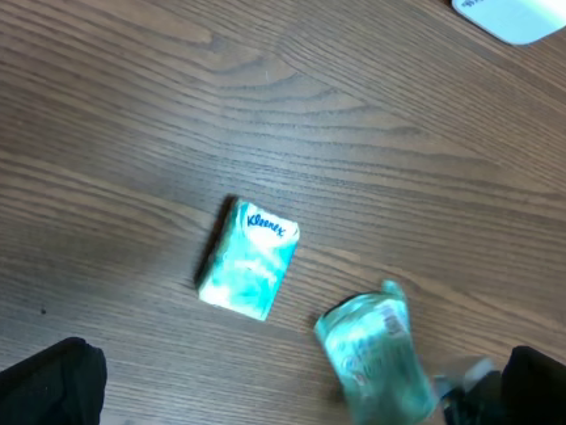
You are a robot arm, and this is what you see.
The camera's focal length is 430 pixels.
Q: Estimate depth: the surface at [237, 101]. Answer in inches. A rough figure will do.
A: 12
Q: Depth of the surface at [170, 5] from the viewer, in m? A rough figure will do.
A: 0.29
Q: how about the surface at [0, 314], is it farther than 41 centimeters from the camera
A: nope
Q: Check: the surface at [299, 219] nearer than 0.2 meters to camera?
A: nope
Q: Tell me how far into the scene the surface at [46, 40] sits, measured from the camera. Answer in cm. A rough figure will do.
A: 27
